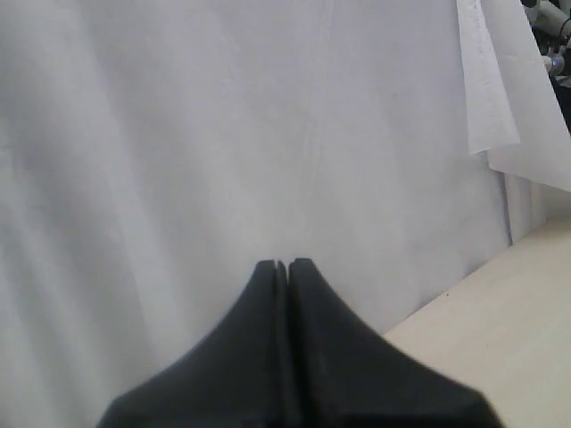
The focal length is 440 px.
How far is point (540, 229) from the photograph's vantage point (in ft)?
3.558

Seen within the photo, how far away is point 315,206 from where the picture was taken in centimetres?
75.3

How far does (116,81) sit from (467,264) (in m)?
0.785

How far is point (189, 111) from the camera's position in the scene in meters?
0.626

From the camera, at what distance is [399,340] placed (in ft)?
2.634

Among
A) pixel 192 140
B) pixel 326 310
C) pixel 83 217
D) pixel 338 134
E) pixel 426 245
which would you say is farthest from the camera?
pixel 426 245

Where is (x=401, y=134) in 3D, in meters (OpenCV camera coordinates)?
(0.228, -0.116, 0.852)

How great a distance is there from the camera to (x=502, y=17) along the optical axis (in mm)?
867

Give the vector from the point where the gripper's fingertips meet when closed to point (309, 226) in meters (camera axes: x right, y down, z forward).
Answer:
(0.041, 0.024, 0.629)

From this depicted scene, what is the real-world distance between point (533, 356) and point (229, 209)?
506 millimetres

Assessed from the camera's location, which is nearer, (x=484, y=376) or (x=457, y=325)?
(x=484, y=376)

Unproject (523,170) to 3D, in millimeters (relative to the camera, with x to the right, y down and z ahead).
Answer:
(509, -50, 944)

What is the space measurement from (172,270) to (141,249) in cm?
5.5

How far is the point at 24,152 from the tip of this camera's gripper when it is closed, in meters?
0.512

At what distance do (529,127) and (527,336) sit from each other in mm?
424

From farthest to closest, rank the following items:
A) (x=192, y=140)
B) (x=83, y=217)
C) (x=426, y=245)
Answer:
(x=426, y=245) > (x=192, y=140) > (x=83, y=217)

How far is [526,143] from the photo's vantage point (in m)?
0.915

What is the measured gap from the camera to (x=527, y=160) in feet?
3.042

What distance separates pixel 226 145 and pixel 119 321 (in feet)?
0.930

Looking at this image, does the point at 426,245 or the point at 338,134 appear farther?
the point at 426,245

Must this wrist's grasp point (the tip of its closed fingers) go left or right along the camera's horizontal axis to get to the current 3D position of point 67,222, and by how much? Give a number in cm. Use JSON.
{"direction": "left", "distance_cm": 27.1}

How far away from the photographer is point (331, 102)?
0.756 metres

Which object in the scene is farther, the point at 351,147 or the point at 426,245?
the point at 426,245

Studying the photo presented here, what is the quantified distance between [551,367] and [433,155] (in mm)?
430

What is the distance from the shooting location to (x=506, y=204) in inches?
40.78

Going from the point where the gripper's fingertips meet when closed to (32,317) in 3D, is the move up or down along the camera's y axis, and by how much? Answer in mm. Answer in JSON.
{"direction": "down", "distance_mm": 117}

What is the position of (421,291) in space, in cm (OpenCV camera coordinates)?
(27.6, 19.5, 88.5)
